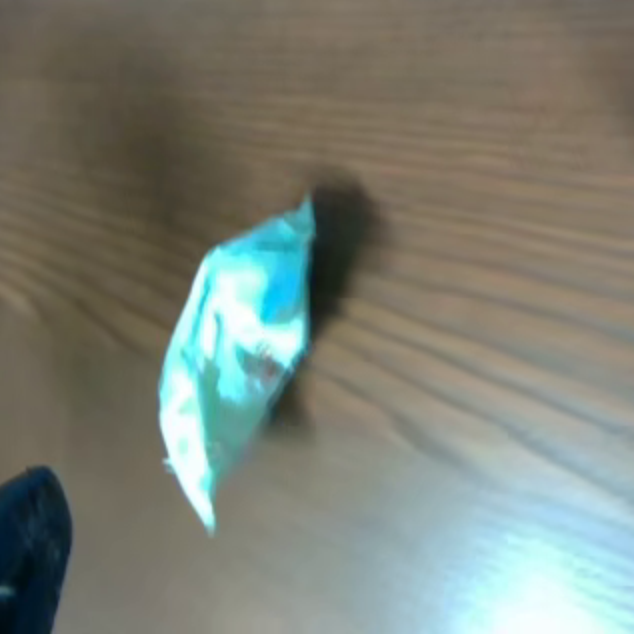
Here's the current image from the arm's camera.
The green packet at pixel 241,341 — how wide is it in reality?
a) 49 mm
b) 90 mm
a

